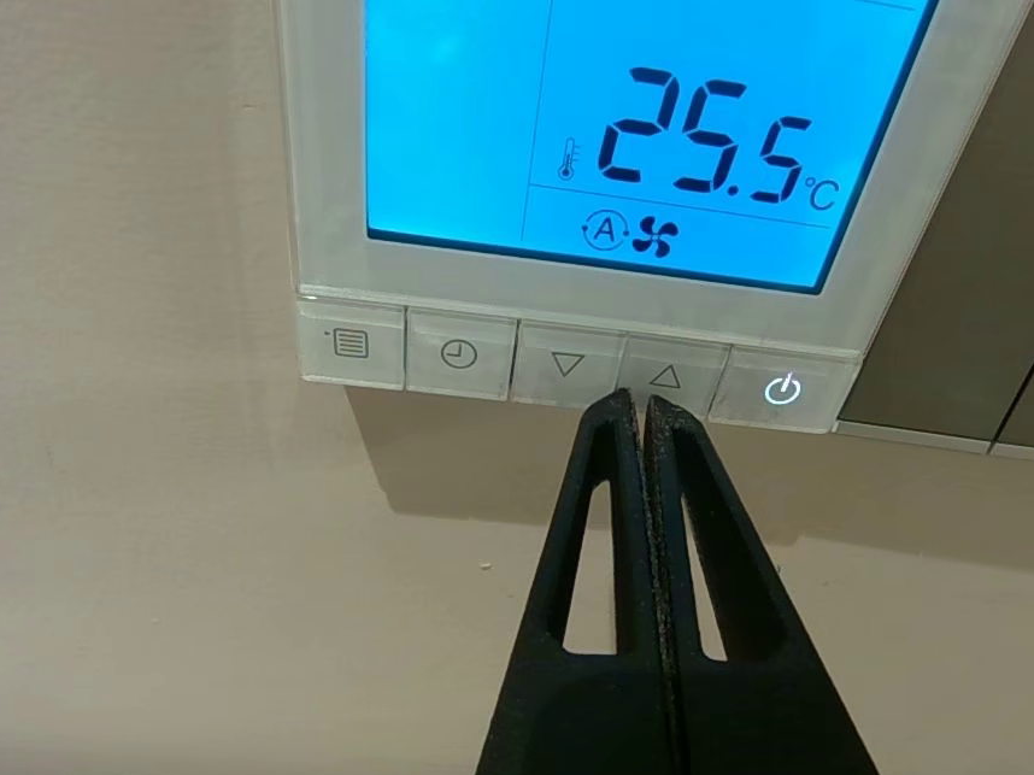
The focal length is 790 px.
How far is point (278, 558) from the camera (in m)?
0.170
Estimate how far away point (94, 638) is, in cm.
18.6
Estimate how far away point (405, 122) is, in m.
0.098
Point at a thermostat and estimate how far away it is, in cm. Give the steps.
Location: (620, 182)
Edges: (294, 215), (928, 215)
Apparent size = 928 - 294 = 634 px
Real size ≈ 8.6 cm
Distance from the camera = focal length · real size / apparent size = 790 · 8.6 / 634 = 10.7 cm
